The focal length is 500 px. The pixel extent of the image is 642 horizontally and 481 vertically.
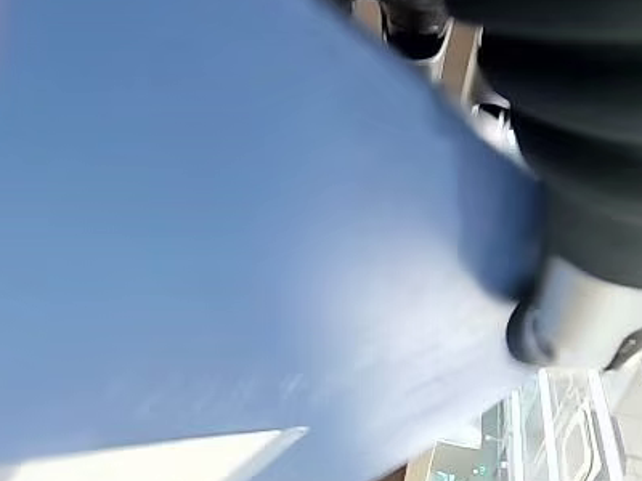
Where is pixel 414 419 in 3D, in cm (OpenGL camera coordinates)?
(2.7, -5.1, -13.6)

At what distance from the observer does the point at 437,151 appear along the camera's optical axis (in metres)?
0.08

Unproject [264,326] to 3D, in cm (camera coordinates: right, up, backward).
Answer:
(-1.2, -1.8, -10.3)

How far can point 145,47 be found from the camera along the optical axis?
60 mm

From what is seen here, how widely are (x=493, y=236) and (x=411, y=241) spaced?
0.61 inches

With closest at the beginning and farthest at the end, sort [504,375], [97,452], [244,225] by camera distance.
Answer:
[244,225] → [97,452] → [504,375]

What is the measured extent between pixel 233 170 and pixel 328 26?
0.076 ft

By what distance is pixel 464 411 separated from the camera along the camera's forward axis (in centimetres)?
13.9

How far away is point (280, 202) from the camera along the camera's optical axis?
3.15 inches

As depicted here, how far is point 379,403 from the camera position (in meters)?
0.13

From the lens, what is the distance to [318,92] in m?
0.07

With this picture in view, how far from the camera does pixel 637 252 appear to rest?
0.227 feet

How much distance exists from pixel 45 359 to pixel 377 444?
0.310 feet

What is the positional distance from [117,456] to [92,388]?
25 millimetres

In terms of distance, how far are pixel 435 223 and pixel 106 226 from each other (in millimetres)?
54

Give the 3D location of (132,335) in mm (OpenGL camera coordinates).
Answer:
(-32, -16, -86)

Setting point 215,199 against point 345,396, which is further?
point 345,396

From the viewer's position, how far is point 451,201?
8.6 centimetres

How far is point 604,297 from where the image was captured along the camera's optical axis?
0.254 ft

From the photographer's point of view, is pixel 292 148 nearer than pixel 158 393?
Yes

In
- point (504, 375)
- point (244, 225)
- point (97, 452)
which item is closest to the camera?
point (244, 225)

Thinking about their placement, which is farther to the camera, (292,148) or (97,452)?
(97,452)

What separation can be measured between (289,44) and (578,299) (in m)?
0.06
